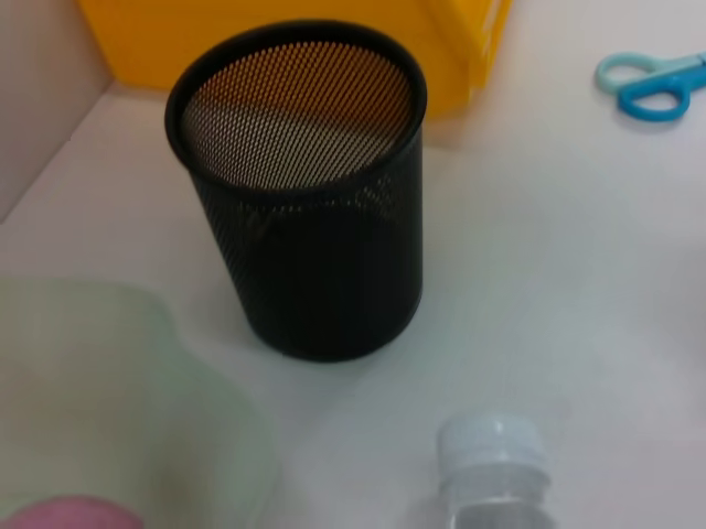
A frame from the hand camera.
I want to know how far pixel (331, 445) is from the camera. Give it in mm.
250 mm.
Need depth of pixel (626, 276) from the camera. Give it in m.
0.28 m.
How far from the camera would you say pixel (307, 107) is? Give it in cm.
26 cm.
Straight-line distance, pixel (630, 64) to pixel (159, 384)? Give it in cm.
29 cm.
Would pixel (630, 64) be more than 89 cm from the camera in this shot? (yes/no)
No.
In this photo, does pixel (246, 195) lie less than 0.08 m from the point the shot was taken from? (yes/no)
No.
